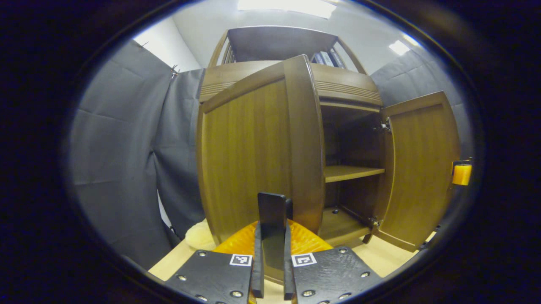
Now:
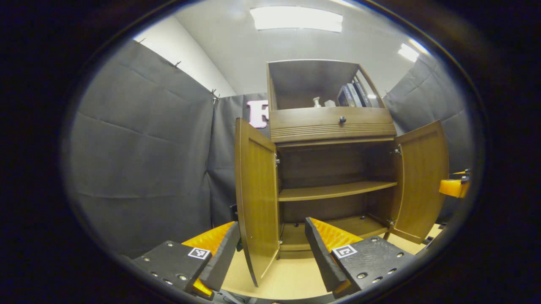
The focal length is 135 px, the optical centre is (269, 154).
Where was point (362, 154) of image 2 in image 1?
[333, 133]
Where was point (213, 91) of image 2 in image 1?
[174, 67]
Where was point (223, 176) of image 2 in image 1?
[170, 157]
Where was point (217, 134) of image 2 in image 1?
[168, 109]
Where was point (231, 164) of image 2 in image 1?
[178, 143]
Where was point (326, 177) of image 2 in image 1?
hidden
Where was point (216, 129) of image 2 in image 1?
[168, 104]
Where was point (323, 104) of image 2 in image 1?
hidden
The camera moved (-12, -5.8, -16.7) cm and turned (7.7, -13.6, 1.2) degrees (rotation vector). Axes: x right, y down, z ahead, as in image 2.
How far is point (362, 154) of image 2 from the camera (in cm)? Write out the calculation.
In image 1: (333, 133)
Lens distortion: too large to triangulate
Depth ≈ 74.6 cm
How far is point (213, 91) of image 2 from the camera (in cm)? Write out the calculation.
In image 1: (174, 67)
Lens distortion: too large to triangulate
Depth ≈ 147.9 cm
